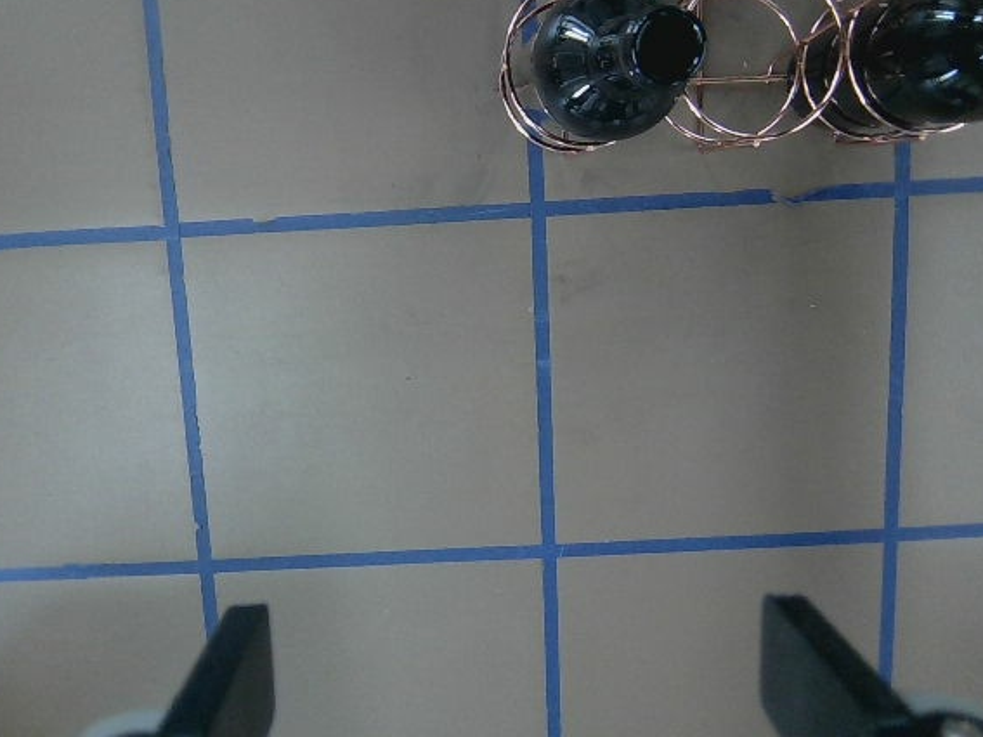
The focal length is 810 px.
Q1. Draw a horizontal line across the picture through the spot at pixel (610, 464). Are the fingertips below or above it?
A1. below

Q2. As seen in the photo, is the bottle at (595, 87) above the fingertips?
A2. yes

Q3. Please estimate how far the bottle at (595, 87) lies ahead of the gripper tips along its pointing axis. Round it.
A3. 21 cm

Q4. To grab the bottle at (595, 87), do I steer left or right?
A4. right

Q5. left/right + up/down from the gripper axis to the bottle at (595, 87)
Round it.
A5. right: 5 cm; up: 14 cm

